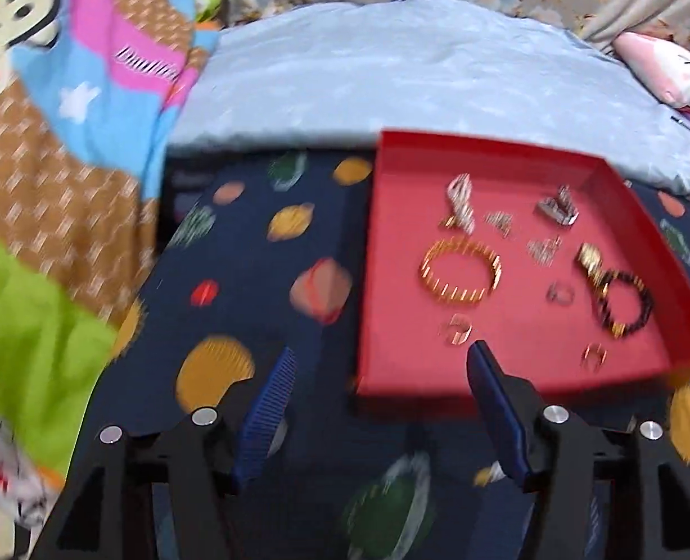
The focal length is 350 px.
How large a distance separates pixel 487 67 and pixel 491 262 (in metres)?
0.446

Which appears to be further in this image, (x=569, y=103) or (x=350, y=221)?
(x=569, y=103)

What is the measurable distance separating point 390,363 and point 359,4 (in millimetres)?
1059

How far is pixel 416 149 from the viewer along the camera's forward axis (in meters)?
0.301

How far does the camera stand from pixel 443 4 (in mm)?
739

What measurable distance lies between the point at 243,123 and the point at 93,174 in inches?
6.98

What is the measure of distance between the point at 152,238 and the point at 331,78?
305 mm

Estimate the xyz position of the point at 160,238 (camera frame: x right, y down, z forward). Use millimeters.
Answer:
(-196, -40, 327)

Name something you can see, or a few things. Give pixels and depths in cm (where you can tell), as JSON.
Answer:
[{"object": "gold bangle", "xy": [460, 271]}, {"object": "monkey-print cloth", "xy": [41, 60]}, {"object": "red tray", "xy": [634, 234], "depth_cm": 22.9}, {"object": "dark beaded bracelet", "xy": [622, 302]}]

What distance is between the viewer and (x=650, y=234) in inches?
8.10

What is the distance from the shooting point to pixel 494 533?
132 mm

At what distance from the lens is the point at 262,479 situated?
0.161m

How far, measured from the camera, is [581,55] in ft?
2.190

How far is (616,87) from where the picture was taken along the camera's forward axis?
1.756ft

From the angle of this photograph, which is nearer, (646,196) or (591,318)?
(591,318)

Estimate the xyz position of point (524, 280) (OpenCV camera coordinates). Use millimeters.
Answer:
(135, 2, 235)

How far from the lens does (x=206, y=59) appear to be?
1.615 feet

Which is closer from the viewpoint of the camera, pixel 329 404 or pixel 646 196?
pixel 329 404
